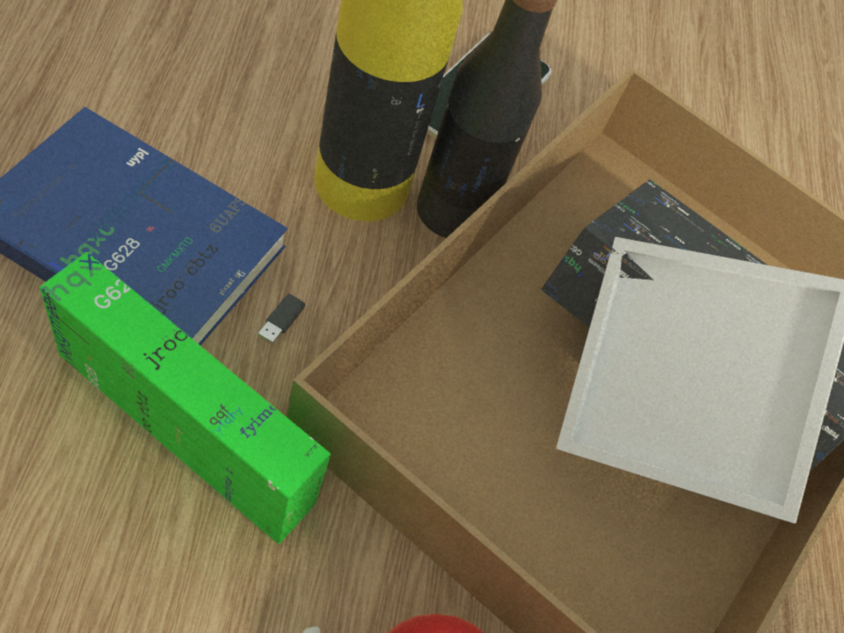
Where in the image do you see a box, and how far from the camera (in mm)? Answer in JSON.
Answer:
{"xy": [185, 396], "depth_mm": 516}

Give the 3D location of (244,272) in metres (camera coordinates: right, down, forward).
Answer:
(-0.123, -0.031, 0.637)

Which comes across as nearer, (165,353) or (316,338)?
(165,353)

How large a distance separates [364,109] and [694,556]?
0.372 metres

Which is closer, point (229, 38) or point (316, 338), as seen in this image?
point (316, 338)

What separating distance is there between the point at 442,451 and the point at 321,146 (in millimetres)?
241

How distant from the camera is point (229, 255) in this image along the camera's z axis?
642 millimetres

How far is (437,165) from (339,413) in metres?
0.217

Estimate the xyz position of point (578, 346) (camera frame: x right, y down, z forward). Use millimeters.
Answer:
(117, 23, 685)

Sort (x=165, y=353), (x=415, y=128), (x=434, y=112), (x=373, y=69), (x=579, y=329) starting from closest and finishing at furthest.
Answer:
(x=165, y=353) → (x=373, y=69) → (x=415, y=128) → (x=579, y=329) → (x=434, y=112)

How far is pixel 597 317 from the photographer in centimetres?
58.7

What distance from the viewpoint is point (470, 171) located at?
0.648 m

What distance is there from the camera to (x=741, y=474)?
538mm

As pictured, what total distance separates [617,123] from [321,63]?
25.9 centimetres

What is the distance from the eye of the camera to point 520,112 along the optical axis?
60.2cm

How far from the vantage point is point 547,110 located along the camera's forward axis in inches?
31.90

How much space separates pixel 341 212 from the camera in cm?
70.5

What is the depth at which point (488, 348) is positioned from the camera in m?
0.669
